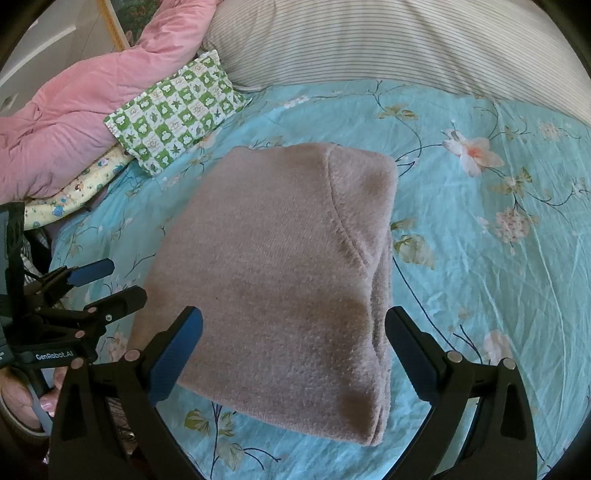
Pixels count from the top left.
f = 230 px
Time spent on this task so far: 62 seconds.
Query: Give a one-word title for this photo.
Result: Folding
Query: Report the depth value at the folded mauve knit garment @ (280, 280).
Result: Somewhere near 0.152 m.
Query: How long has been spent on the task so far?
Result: 62 seconds
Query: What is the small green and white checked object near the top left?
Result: A small pillow
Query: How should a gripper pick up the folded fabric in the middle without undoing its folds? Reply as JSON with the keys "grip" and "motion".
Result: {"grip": "pinch all the layers together gently at a folded edge", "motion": "lift slowly and keep it supported from below"}
